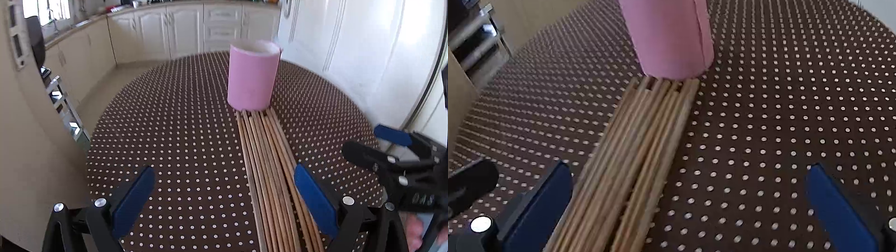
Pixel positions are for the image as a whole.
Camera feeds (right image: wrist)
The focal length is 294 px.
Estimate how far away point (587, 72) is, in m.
0.331
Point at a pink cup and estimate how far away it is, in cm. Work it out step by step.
Location: (664, 21)
Edge pixels: (625, 24), (707, 11)
Size in pixels = √((707 − 625)² + (24 − 11)²) = 83 px
True size ≈ 7.6 cm
Depth = focal length × true size / size in pixels = 294 × 7.6 / 83 = 26.9 cm
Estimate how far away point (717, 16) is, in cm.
37.0
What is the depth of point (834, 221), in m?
0.084
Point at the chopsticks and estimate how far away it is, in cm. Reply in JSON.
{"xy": [620, 180], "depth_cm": 21.3}
